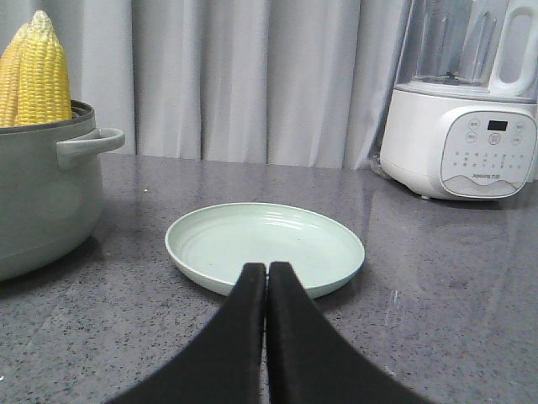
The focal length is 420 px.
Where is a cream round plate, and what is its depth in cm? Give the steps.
Position in the image: (212, 241)
Endpoints: (166, 246), (364, 252)
Apparent span = sqrt((364 - 166)^2 + (252 - 246)^2) = 198 px
Physical span: about 19.1 cm
Depth = focal length * physical span / apparent span = 420 * 19.1 / 198 = 40.5 cm
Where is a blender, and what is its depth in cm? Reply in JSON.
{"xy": [460, 135], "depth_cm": 61.0}
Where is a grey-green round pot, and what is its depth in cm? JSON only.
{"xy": [51, 181], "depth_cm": 34.3}
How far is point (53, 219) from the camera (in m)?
0.351
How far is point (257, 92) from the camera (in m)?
0.775
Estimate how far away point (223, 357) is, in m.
0.071
